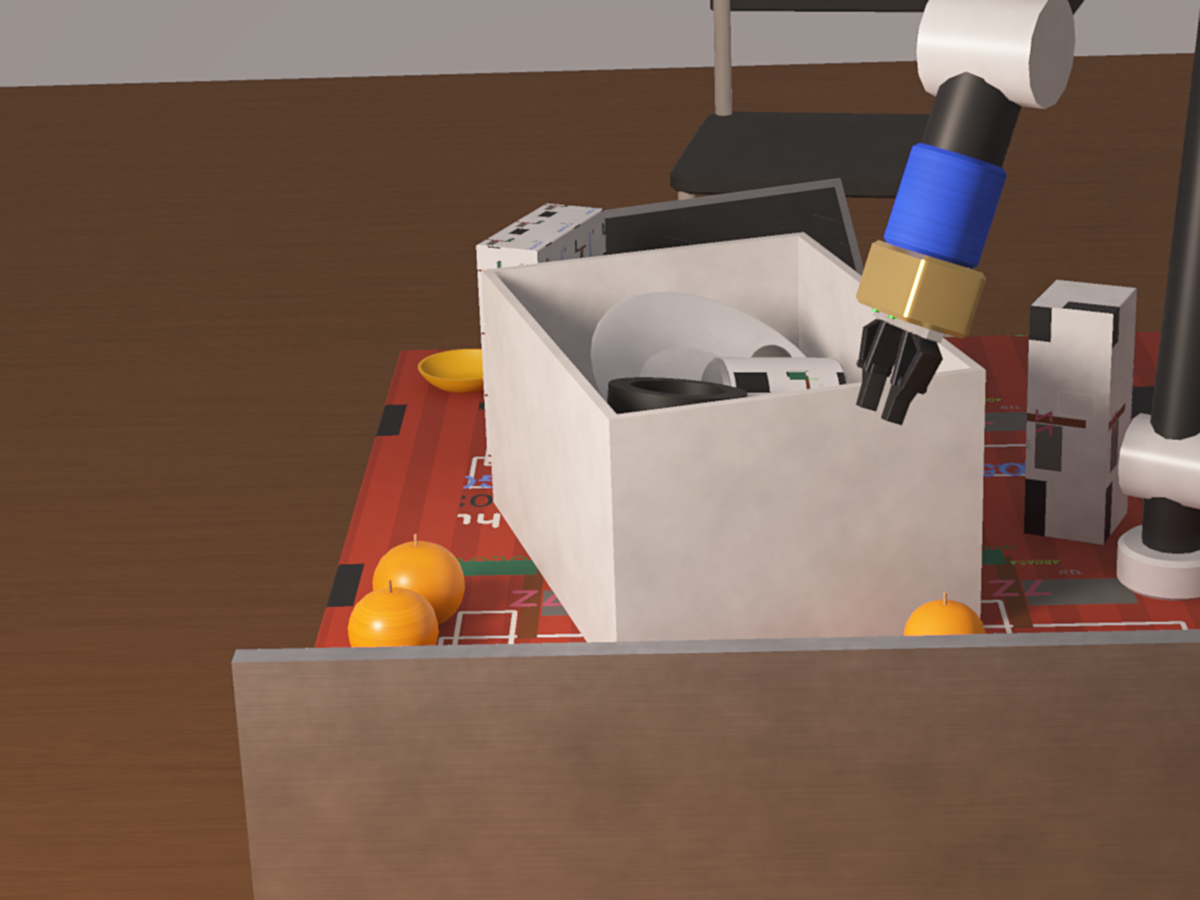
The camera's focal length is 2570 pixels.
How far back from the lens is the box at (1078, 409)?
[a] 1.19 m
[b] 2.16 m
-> b
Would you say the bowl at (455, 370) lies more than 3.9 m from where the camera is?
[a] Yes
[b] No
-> b
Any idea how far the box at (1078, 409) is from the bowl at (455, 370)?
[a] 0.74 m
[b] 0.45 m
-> a
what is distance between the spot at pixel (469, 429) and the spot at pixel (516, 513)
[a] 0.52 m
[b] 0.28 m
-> b
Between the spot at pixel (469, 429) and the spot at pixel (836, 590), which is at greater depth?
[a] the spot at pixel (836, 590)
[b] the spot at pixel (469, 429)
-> b
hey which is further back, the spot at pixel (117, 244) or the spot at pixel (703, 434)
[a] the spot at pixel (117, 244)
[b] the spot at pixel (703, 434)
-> a
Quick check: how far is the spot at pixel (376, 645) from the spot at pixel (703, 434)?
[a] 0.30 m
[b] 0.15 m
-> a
